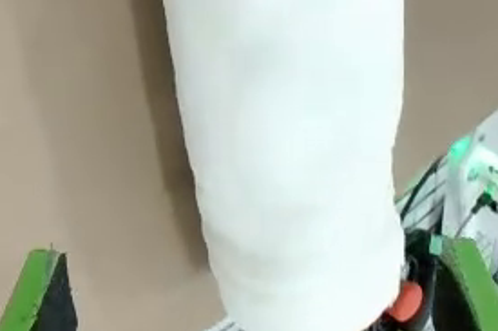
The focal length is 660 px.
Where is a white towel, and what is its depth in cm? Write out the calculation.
Pixel: (285, 143)
Edge pixels: (174, 71), (402, 69)
Size in pixels = sqrt((402 - 174)^2 + (71 - 69)^2) = 228 px
Physical size ≈ 8.0 cm
Depth = focal length * physical size / size in pixels = 660 * 8.0 / 228 = 23.2 cm
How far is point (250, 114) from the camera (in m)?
0.21
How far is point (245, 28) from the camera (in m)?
0.20
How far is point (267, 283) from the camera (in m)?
0.25
